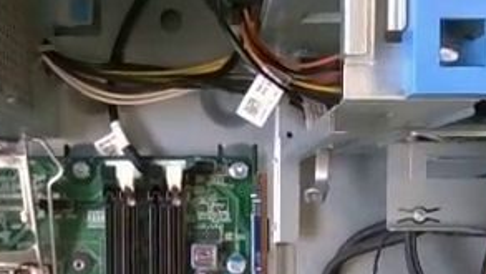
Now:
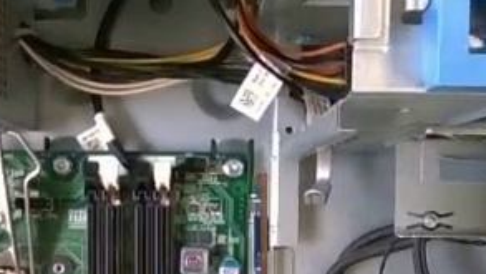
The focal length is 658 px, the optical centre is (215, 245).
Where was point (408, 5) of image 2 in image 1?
[390, 26]
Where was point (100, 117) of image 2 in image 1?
[116, 124]
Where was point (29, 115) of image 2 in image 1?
[50, 123]
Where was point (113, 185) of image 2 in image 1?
[129, 187]
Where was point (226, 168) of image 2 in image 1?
[232, 171]
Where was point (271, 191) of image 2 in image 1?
[272, 191]
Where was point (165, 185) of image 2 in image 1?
[176, 186]
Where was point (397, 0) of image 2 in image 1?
[380, 22]
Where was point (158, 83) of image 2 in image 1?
[169, 93]
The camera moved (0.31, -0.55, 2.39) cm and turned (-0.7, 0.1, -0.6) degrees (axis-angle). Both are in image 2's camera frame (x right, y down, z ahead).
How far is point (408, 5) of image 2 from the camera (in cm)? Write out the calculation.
Match in image 1: (390, 26)
Lens distortion: small
Without the rotation = (390, 26) rotated by (0.7, -0.1, 0.6) degrees = (392, 19)
Shift in x = 392 − 408 = -16 px
Pixels from centre = 392 − 215 = 177 px
Depth = (focal length × move right − pixels from centre × move ahead) ÷ shift = (658 × 0.31 − 177 × 2.39) ÷ (-16) = (203.98 − 423.03) ÷ (-16) = -219.05 ÷ (-16) = 13.7 cm
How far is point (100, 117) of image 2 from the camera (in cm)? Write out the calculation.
Match in image 1: (116, 124)
Lens distortion: small
Without the rotation = (116, 124) rotated by (0.7, -0.1, 0.6) degrees = (116, 115)
Shift in x = 116 − 100 = 16 px
Pixels from centre = 116 − 215 = -99 px
Depth = (focal length × move right − pixels from centre × move ahead) ÷ shift = (658 × 0.31 − (-99) × 2.39) ÷ 16 = (203.98 − (-236.61)) ÷ 16 = 440.59 ÷ 16 = 27.5 cm
